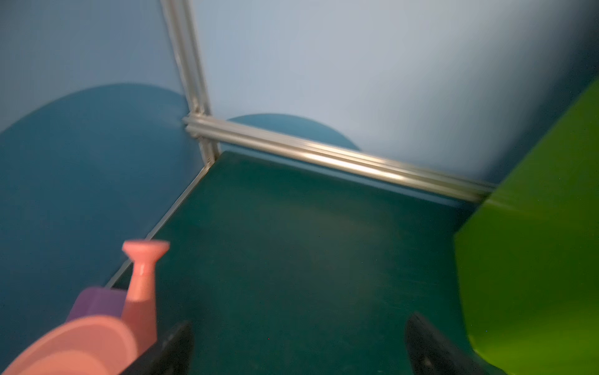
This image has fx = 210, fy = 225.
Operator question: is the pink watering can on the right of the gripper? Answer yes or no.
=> no
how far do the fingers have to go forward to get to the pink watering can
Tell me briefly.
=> 40mm or so.
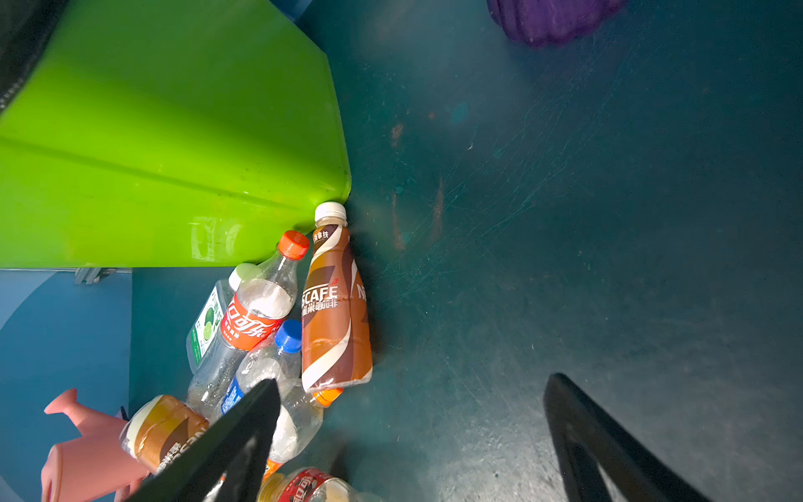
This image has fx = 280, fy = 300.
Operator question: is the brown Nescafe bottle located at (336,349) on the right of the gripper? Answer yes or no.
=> no
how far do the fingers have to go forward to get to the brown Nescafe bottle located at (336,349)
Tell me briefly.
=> 99mm or so.
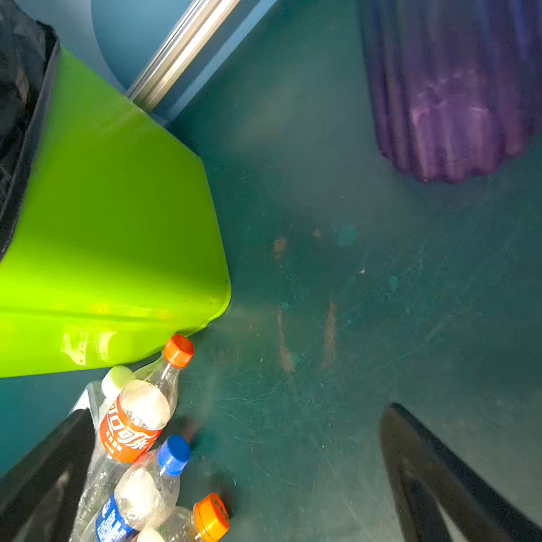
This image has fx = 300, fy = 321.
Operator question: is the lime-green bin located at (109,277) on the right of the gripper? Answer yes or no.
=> no
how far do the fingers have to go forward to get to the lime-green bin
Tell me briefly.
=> 131mm or so.
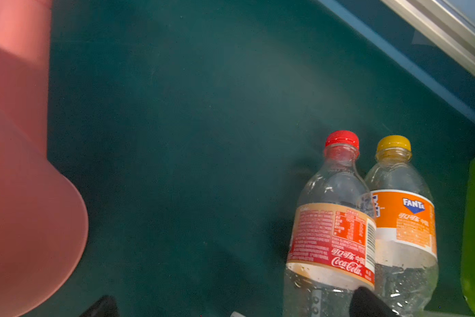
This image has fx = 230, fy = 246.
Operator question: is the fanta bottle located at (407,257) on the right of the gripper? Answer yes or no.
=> yes
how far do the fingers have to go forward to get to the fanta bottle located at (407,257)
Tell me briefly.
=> 67mm or so.
